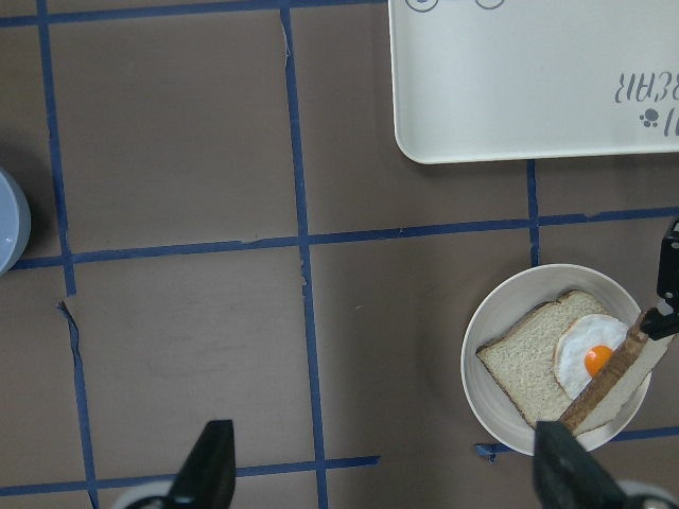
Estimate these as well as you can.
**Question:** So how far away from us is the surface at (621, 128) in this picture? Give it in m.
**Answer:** 0.512

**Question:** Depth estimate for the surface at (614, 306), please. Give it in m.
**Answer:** 0.506

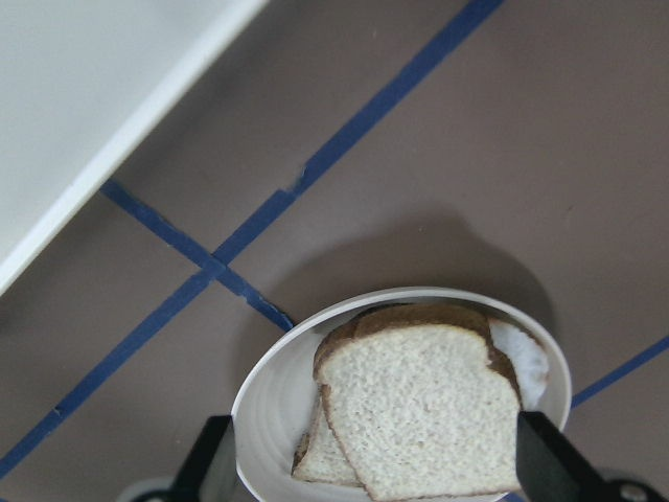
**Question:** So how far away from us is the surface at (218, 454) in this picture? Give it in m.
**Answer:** 0.128

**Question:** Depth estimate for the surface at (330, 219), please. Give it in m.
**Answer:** 0.241

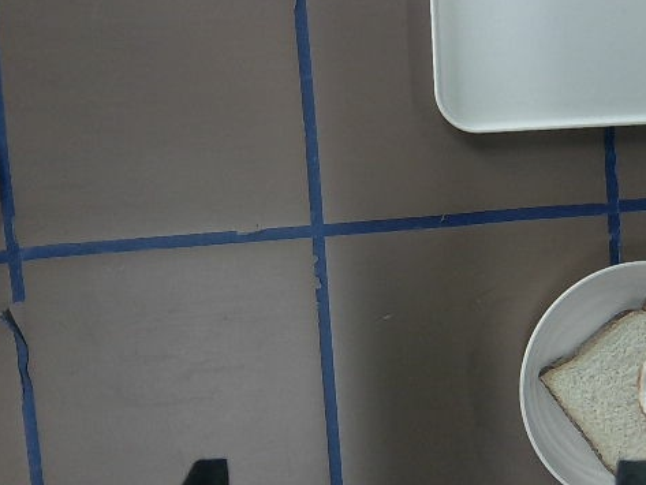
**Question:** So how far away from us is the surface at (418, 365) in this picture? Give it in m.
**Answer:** 0.513

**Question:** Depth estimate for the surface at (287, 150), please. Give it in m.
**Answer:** 0.509

